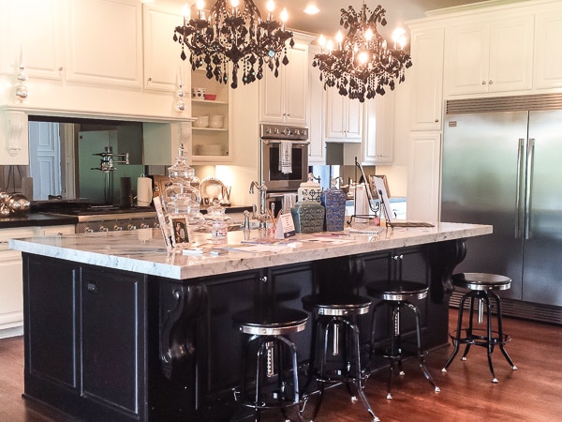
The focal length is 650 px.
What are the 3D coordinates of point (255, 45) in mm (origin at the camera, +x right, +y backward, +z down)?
(-142, -3596, -911)

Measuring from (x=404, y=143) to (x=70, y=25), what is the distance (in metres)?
4.41

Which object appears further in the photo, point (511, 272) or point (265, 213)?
point (511, 272)

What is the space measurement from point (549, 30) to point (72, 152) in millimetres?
4303

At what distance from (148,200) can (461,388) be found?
330 centimetres

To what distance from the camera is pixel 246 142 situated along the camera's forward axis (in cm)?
672

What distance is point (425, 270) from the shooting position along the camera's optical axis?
4655 millimetres

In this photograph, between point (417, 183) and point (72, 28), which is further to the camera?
point (417, 183)

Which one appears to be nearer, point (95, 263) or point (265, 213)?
point (95, 263)

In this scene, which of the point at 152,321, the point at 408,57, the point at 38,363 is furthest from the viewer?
the point at 408,57

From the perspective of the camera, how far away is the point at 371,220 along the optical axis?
15.0ft

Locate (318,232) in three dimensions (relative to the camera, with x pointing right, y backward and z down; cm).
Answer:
(24, -406, 13)

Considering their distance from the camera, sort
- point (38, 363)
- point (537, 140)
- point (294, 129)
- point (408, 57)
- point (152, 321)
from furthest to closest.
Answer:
point (294, 129)
point (537, 140)
point (408, 57)
point (38, 363)
point (152, 321)

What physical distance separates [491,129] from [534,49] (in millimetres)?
780

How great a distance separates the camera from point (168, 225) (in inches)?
126

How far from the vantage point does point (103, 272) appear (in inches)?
125

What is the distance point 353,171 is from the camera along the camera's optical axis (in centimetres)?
830

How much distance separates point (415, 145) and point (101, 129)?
3.10 metres

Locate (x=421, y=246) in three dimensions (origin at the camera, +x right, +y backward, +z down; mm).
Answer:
(978, -4580, 245)

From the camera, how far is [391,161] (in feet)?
26.9

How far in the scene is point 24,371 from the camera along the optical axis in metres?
3.67

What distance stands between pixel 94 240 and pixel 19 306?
1809 millimetres

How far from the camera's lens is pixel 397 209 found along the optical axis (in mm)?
8104
